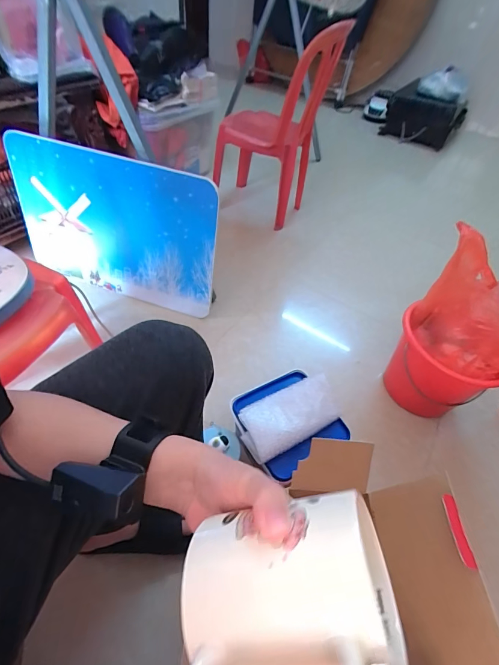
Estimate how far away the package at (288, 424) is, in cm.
65.0
